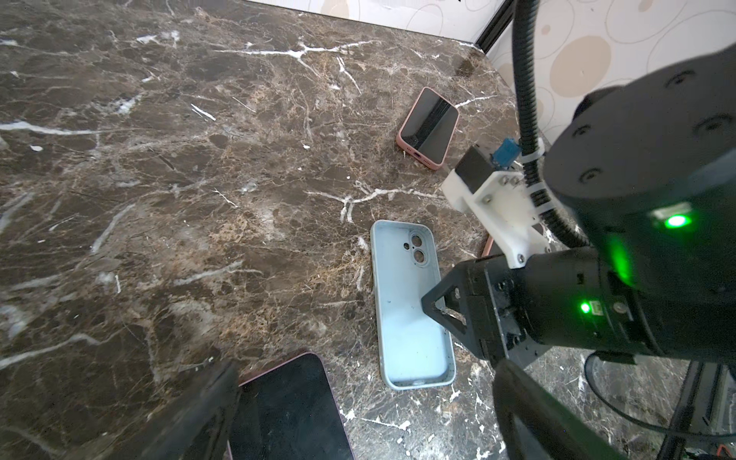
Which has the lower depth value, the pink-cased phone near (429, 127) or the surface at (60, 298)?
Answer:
That's the surface at (60, 298).
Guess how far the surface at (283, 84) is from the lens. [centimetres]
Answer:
Depth: 31.9 centimetres.
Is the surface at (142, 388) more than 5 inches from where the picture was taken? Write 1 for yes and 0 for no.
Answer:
1
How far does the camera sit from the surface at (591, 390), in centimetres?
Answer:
Roughly 30.6 centimetres from the viewpoint.
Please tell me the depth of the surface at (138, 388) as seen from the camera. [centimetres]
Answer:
Close to 16.1 centimetres.
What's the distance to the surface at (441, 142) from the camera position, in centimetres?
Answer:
I'd say 37.9 centimetres.
